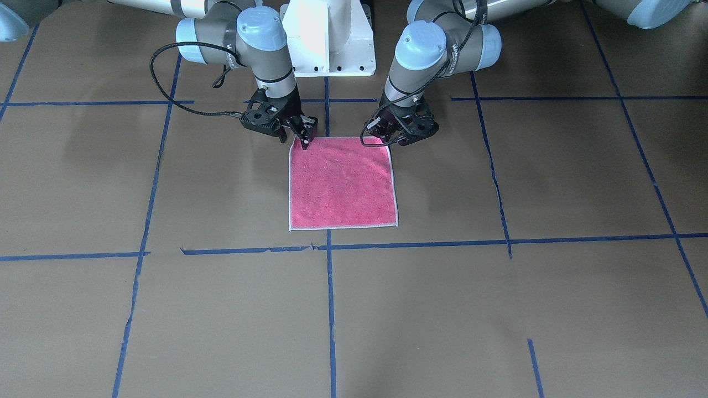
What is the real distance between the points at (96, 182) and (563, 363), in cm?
107.5
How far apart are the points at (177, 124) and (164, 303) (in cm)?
43.9
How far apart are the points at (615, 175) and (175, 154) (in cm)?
107.4
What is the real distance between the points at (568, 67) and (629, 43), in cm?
23.2
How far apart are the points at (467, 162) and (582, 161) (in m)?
0.296
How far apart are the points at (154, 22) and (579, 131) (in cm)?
120.2
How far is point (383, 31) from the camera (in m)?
1.107
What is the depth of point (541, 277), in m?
0.825
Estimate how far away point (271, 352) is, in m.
0.747
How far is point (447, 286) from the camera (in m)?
0.811
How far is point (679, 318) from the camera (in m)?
0.808
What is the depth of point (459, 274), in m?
0.821
